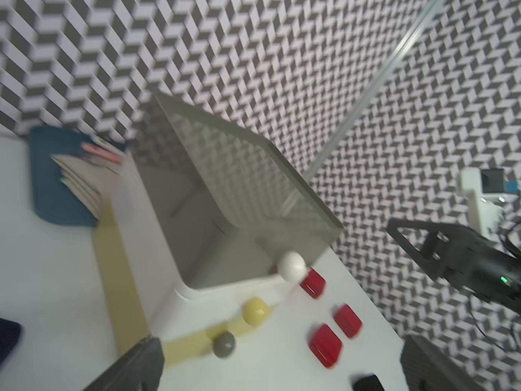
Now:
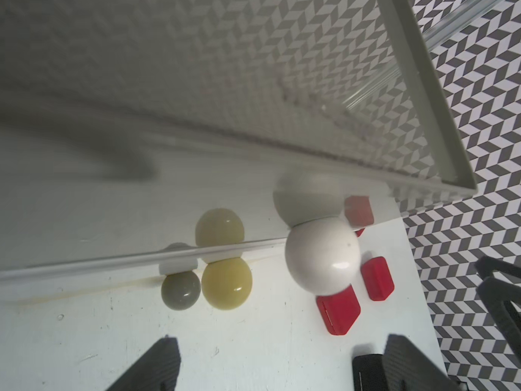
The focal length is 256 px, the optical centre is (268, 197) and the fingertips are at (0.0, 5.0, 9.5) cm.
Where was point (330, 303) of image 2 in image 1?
[318, 343]
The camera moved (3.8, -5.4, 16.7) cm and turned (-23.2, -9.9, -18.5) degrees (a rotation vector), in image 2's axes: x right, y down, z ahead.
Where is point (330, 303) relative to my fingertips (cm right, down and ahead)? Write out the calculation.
In image 1: (318, 343)
Lens distortion: small, but non-square pixels can throw off triangulation
Depth ~ 33.8 cm
Right of the camera ~ 8.1 cm
Down from the camera ~ 13.1 cm
Offset = (right, down, depth) - fingertips = (8.1, 13.1, 33.8) - (0.0, 5.0, 9.5) = (8.1, 8.1, 24.3) cm
Between the fingers? no
